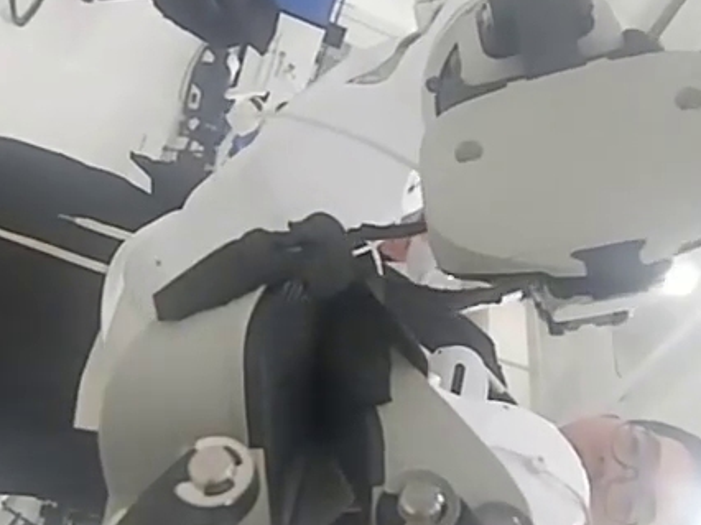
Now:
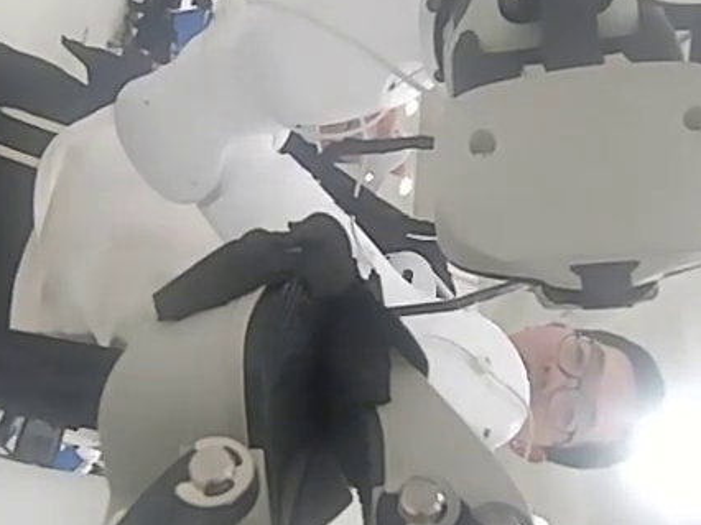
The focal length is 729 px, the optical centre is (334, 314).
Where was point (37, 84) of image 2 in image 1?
[105, 195]
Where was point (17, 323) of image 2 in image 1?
[81, 422]
